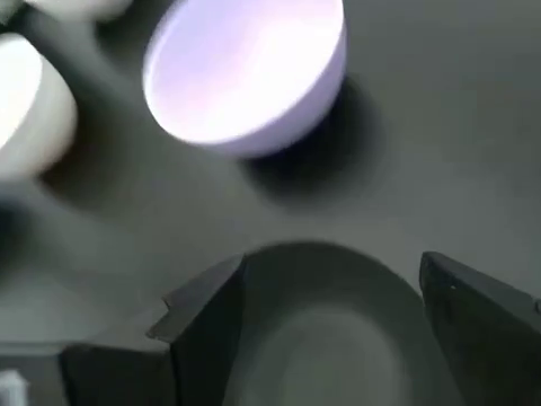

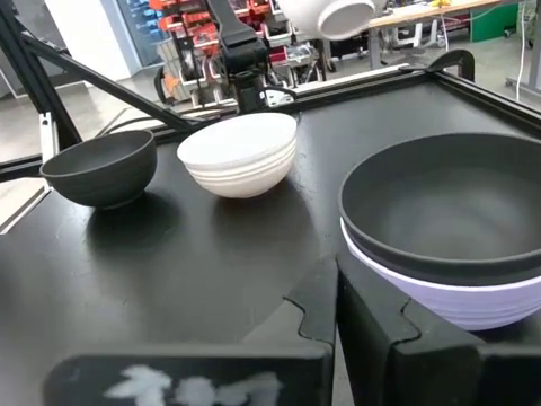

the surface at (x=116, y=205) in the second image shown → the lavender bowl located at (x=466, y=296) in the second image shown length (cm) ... 42.9
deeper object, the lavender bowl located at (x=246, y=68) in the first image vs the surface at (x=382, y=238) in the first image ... lavender bowl located at (x=246, y=68) in the first image
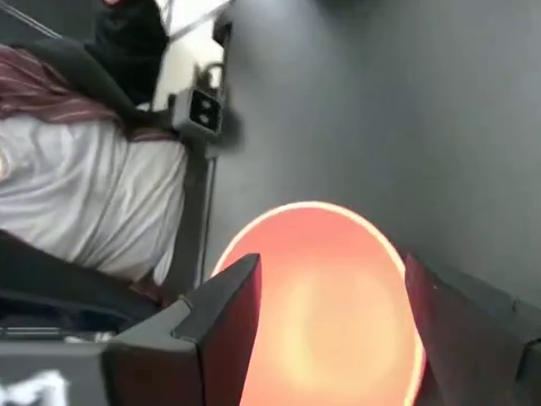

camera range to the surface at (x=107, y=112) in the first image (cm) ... 38.2
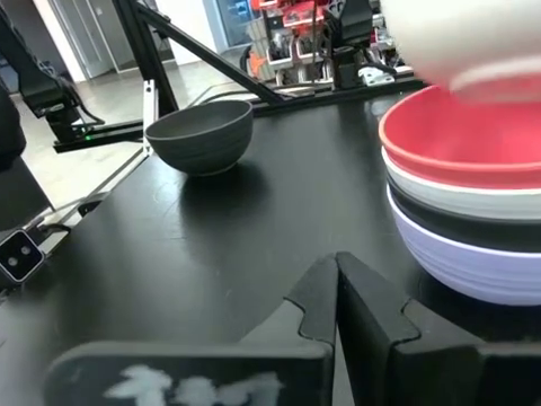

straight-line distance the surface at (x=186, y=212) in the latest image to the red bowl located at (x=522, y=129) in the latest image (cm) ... 33.1
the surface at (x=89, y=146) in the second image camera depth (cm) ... 54.7
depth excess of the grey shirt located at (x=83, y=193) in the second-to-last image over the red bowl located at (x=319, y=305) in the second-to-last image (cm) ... 17.4
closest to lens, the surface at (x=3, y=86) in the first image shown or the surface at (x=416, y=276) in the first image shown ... surface at (x=416, y=276) in the first image shown
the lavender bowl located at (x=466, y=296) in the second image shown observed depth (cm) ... 18.2
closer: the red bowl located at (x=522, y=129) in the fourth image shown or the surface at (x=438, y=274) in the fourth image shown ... surface at (x=438, y=274) in the fourth image shown
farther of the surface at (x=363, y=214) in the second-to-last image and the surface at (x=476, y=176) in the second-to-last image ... surface at (x=363, y=214) in the second-to-last image
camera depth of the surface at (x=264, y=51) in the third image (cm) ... 36.6
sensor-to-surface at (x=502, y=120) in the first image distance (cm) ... 21.5
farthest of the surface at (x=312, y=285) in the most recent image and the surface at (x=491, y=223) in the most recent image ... surface at (x=491, y=223) in the most recent image
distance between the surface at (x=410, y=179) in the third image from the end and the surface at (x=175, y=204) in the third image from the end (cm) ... 28.7
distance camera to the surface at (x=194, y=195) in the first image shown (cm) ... 30.0
